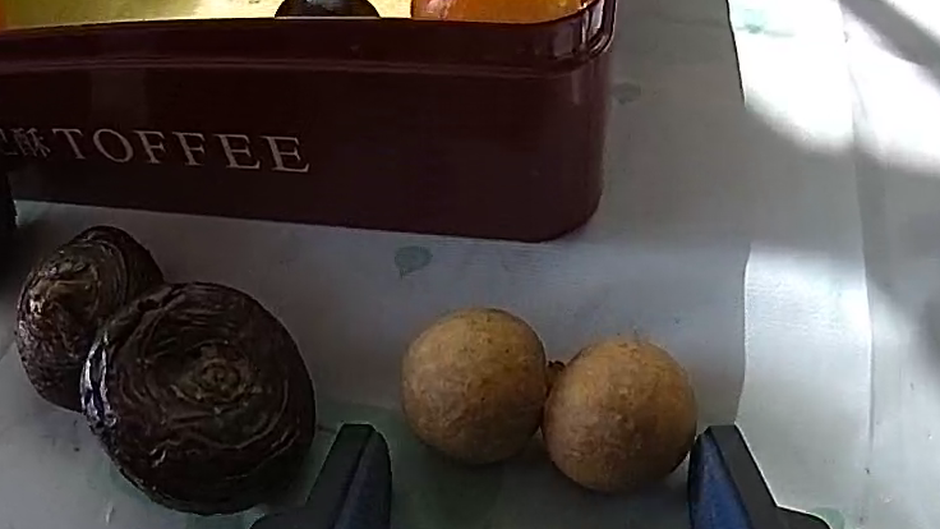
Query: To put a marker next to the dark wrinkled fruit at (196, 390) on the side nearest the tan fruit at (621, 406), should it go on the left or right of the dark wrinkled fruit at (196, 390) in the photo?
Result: right
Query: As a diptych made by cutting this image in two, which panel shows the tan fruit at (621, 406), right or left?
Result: right
